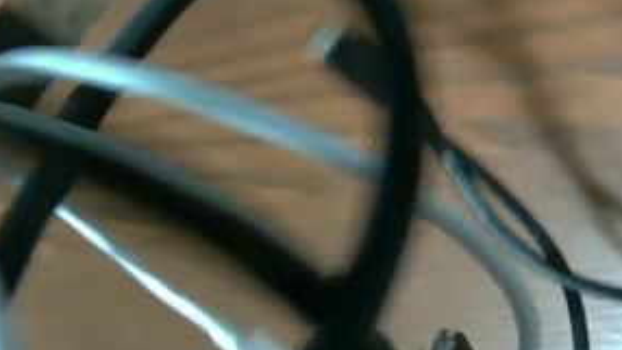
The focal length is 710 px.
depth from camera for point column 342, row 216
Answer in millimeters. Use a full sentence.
The camera sees point column 342, row 216 at a depth of 277 millimeters.
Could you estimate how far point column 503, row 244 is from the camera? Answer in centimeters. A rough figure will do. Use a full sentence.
The distance between the lens and point column 503, row 244 is 24 centimeters.
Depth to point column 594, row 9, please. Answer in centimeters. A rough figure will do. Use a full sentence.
Point column 594, row 9 is at a depth of 21 centimeters.
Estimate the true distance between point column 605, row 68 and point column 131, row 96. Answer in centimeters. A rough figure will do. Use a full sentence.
A straight line from point column 605, row 68 to point column 131, row 96 would be 22 centimeters long.
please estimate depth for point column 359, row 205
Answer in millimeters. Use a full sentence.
The camera is separated from point column 359, row 205 by 272 millimeters.
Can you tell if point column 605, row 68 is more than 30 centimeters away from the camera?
no
